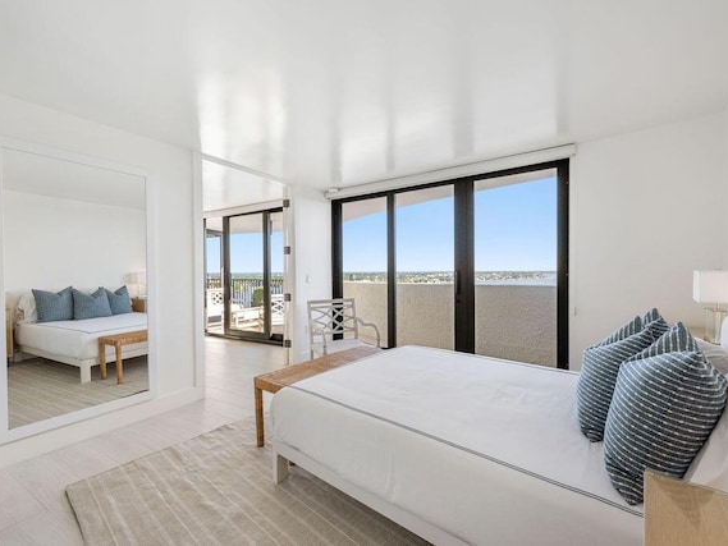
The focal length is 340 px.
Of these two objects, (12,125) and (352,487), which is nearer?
(352,487)

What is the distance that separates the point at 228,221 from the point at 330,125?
162 inches

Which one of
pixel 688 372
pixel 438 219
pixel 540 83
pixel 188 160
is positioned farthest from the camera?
pixel 438 219

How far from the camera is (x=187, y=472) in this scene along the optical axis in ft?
6.70

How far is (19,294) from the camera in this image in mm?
2288

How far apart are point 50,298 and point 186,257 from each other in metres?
1.00

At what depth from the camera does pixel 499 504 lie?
1.08m

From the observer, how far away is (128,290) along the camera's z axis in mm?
2871

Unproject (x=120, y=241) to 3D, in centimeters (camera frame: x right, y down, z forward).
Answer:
(-202, -27, 282)

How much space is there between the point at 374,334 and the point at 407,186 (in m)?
2.13

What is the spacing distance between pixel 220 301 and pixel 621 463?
6.28m

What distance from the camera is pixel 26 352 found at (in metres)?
2.31

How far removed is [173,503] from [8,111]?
8.62ft

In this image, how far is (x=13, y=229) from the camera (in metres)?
2.25

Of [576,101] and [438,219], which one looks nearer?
[576,101]

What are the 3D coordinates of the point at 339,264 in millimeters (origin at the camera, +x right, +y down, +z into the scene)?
(-359, -134, 5012)

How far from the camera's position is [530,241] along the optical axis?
3.52 m

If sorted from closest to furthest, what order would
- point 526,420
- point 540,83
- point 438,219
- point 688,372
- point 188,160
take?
point 688,372 < point 526,420 < point 540,83 < point 188,160 < point 438,219

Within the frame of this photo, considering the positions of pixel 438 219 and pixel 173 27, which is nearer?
pixel 173 27

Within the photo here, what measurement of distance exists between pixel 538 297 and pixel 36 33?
4.14 meters

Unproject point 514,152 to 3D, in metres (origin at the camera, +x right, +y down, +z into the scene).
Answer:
(1.46, -1.17, 3.28)

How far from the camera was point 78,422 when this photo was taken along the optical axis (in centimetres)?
249

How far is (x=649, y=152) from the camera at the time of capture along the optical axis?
275 centimetres
